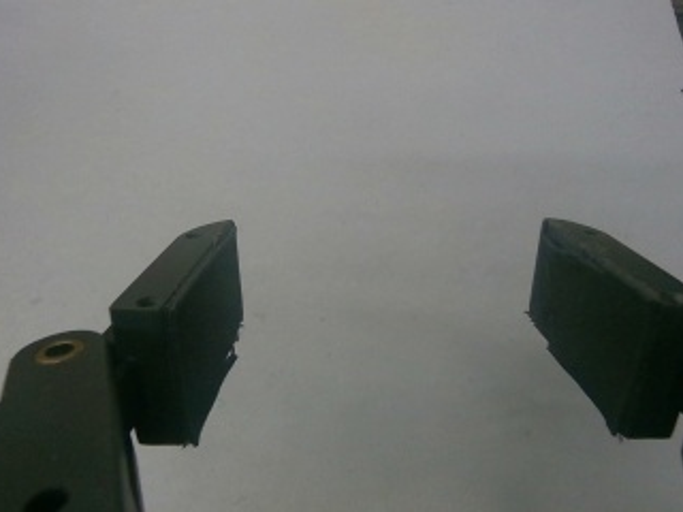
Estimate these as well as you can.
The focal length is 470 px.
The depth of pixel (462, 216) is 0.207 m.
Of the pair pixel (193, 146) and pixel (543, 432), the one farther out is pixel (193, 146).
From the lens, pixel (389, 299) is about 0.194 m away.
Seen from the camera, pixel (605, 77) lies at a depth of 0.234 m.
